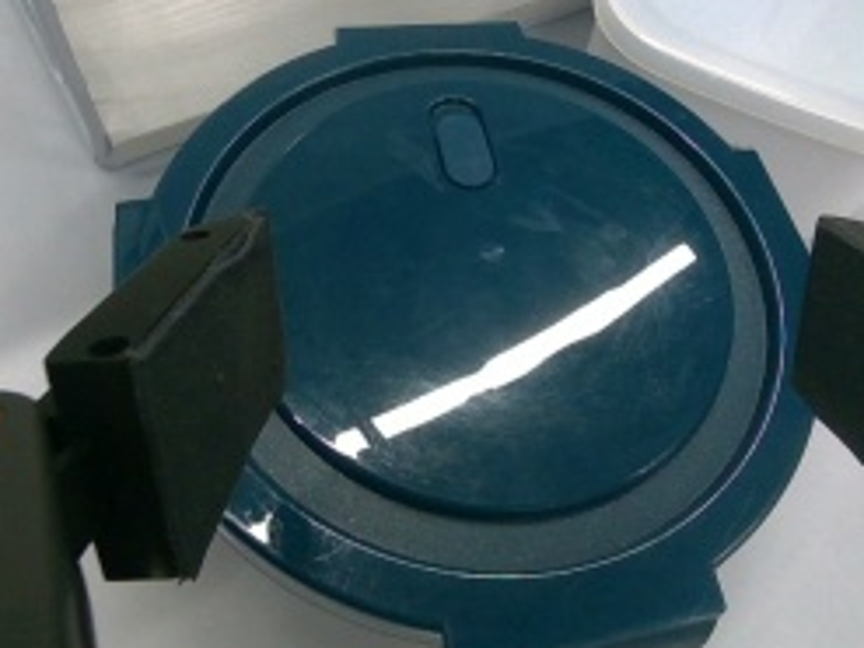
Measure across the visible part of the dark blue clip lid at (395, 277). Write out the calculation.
True size ≈ 14.4 cm
Edges: (195, 137), (751, 526)
Apparent size = √((751 − 195)² + (526 − 137)²) = 679 px
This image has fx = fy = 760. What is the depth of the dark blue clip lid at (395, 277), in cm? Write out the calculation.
Distance = focal length × true size ÷ apparent size = 760 × 14.4 ÷ 679 = 16.1 cm
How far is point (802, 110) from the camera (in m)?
0.211
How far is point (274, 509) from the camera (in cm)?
13.2
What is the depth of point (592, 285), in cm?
16.5
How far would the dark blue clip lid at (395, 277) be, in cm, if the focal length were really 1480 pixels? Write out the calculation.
Distance = focal length × true size ÷ apparent size = 1480 × 14.4 ÷ 679 = 31.4 cm
